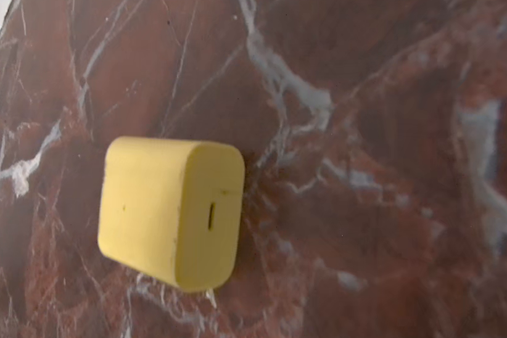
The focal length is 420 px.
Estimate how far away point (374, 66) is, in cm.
11.1
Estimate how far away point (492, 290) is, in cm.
9.1
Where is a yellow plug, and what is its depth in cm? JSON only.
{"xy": [172, 190], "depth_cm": 12.2}
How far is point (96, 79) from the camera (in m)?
0.204
